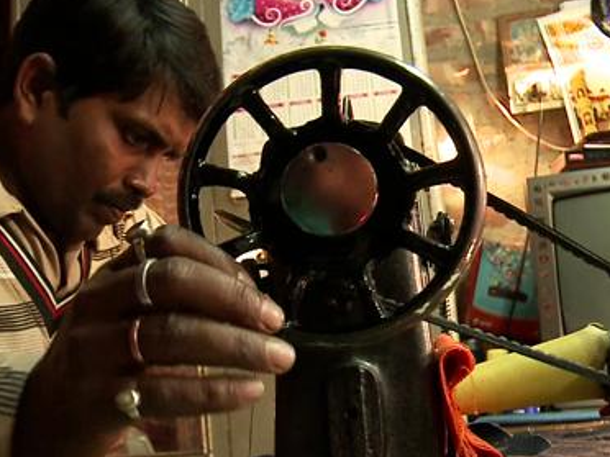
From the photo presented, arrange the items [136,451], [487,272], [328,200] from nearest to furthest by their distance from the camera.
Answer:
[328,200]
[136,451]
[487,272]

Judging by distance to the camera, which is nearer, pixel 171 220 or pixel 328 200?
pixel 328 200

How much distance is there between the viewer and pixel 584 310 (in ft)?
6.98

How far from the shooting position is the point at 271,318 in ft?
1.78

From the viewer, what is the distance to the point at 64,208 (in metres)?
1.20

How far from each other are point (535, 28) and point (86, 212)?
211cm

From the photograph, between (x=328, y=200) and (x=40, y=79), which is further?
(x=40, y=79)

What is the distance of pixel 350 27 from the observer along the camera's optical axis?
7.14 ft

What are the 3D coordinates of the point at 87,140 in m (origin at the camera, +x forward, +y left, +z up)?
(1.17, 0.32, 0.13)

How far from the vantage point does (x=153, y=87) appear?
3.88 feet

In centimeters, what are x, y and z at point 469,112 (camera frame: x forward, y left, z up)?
(286, -60, 42)

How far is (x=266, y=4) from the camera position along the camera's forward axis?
2.19m

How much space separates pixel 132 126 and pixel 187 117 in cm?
9

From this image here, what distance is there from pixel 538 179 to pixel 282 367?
180 centimetres

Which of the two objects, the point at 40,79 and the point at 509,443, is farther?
the point at 509,443

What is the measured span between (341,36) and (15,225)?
4.20 feet

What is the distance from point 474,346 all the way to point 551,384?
1309 mm

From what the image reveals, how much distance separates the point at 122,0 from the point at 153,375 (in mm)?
839

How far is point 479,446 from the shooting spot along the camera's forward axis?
86 cm

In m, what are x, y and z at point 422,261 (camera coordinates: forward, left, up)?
(0.86, -0.13, -0.04)

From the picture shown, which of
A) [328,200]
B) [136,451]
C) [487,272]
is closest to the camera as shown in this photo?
[328,200]

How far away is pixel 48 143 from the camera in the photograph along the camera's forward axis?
1189 millimetres

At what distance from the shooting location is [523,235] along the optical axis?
2.70 m
